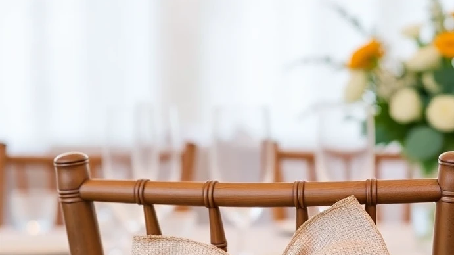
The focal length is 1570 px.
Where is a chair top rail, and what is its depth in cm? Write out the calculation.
Position in the image: (258, 192)
Edge pixels: (62, 192), (438, 192)
Apparent size = 438 − 62 = 376 px
Physical size ≈ 35.8 cm
Depth = focal length × physical size ÷ apparent size = 1570 × 35.8 ÷ 376 = 149.5 cm
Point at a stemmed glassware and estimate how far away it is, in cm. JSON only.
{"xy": [140, 159], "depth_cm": 220.8}
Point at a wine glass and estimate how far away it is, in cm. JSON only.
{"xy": [240, 158], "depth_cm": 210.6}
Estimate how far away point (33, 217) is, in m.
2.535
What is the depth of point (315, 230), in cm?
148.2
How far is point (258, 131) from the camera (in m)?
2.116
